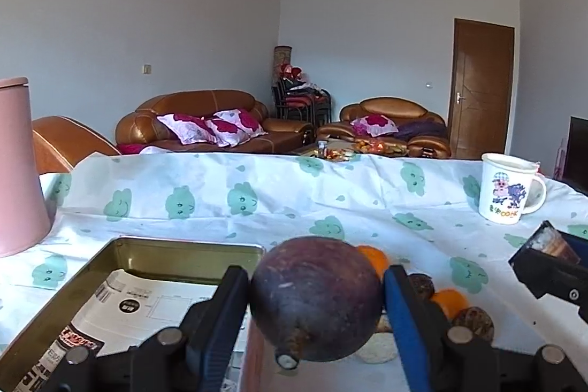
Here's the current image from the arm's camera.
The real width of the large purple fruit at x=317, y=296 is roughly 0.05 m.
A straight line from the white cartoon mug at x=506, y=177 to the large purple fruit at x=317, y=296 would be 0.45 m long.
From the viewpoint of this photo, the white cartoon mug at x=506, y=177 is 0.44 m away.
